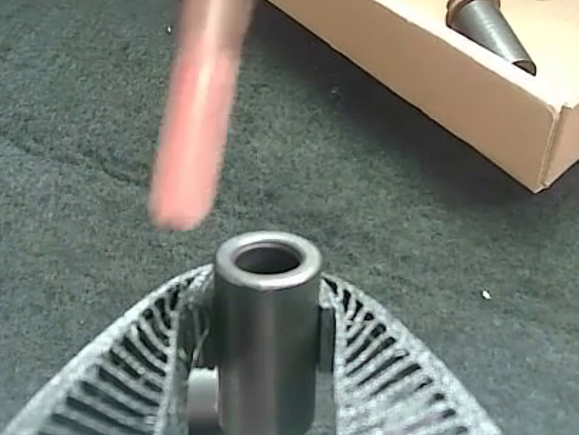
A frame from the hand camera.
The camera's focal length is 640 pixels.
How far does the cardboard box located at (399, 83) lie from the point of view of this shot? Answer: 23.8 cm
How far is the surface at (343, 66) away from the cardboard box located at (399, 83)? Answer: 3.0 cm
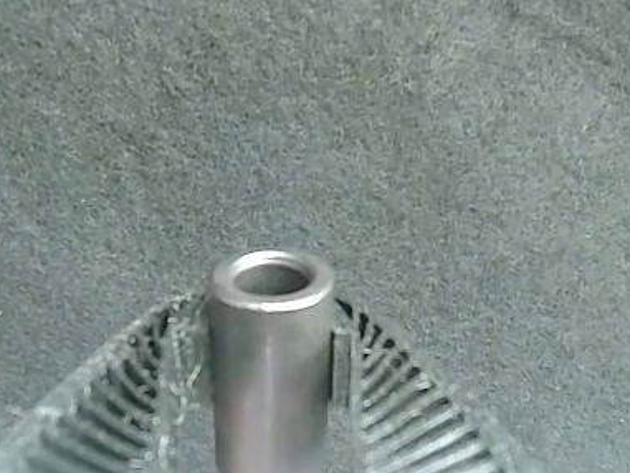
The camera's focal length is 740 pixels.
How far does the held sleeve located at (272, 381) lie from the point of view of this shot? Answer: 11.9 cm
How far is the held sleeve located at (272, 381) away from the surface at (367, 179)? Answer: 6.8 cm
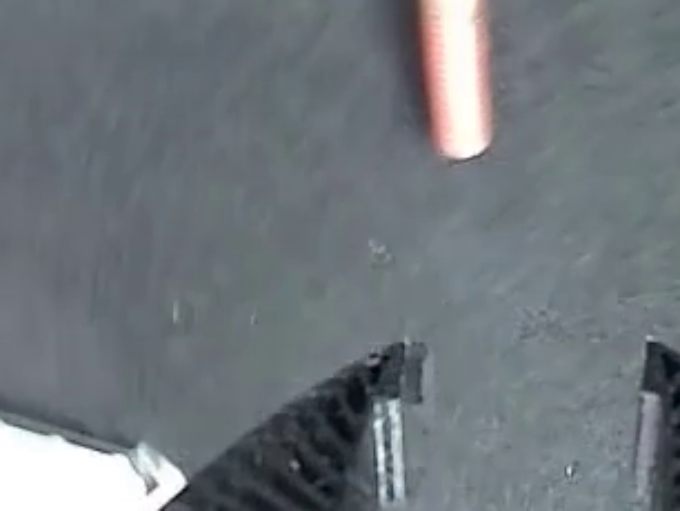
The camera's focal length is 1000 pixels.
How far does the surface at (81, 316) lie from the point of view of this shot? Answer: 22.8 cm
How far is the surface at (418, 307) away from the surface at (363, 394)? Answer: 7.8 cm
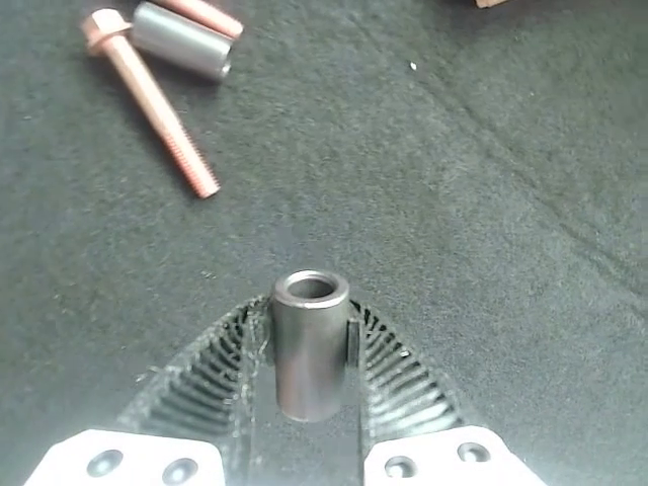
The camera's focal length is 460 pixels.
How far does the sleeve located at (306, 358) lie from the point of view of this shot? Answer: 11.9 cm
How far is the sleeve located at (306, 358) away from the surface at (48, 27)? Answer: 16.4 cm
